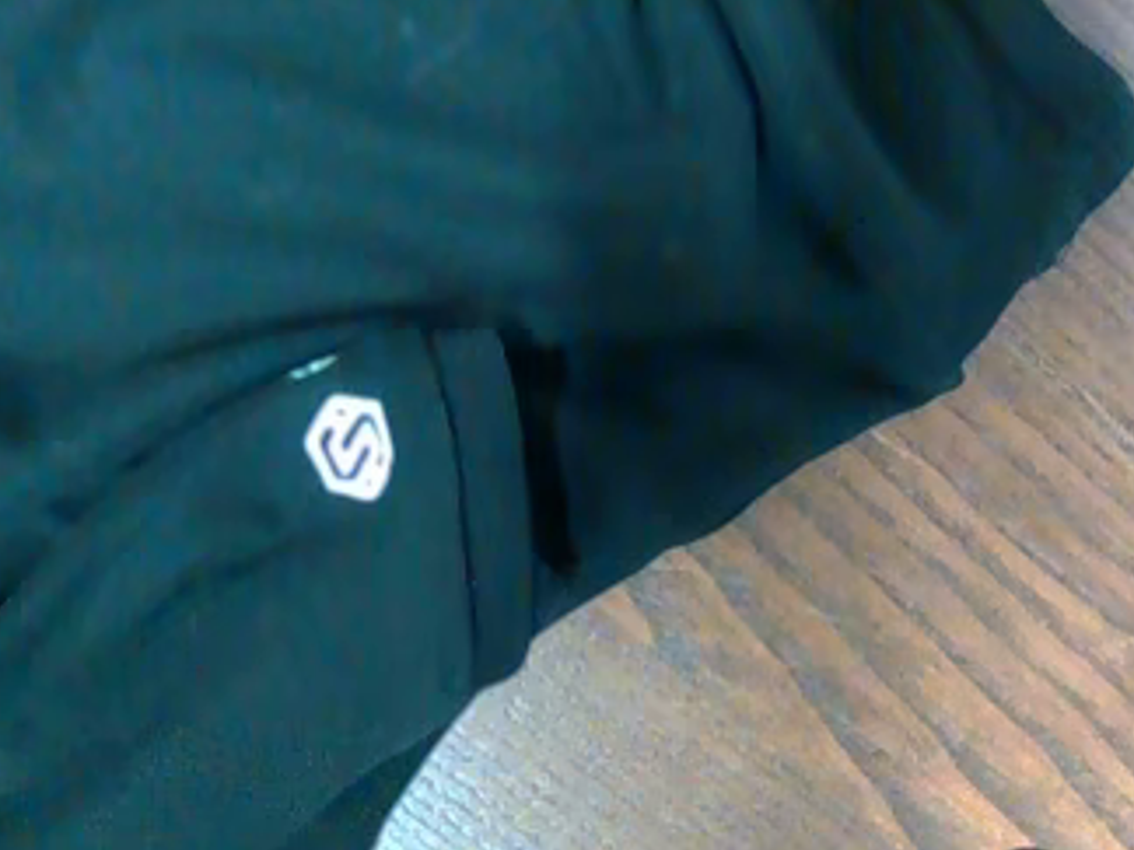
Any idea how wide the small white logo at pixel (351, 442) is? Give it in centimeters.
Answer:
About 1.7 cm.
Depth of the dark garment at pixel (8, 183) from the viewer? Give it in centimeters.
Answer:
About 23.0 cm.
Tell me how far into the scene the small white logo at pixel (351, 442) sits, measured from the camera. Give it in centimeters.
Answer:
About 20.8 cm.
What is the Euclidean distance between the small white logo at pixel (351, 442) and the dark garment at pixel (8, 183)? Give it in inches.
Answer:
About 3.7 in.
